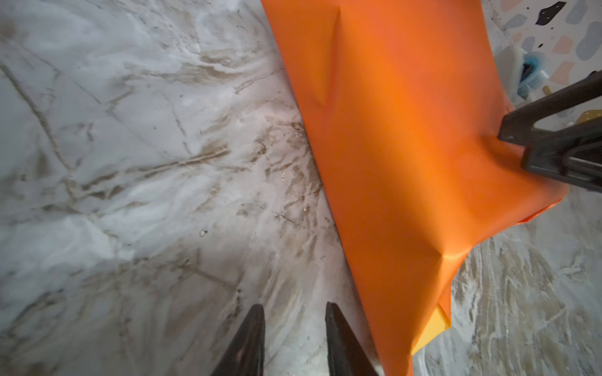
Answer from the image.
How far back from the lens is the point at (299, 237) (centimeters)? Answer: 14.5
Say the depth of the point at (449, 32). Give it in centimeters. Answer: 13.2
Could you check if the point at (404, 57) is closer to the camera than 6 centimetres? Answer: No
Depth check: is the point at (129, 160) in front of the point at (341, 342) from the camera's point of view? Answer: No
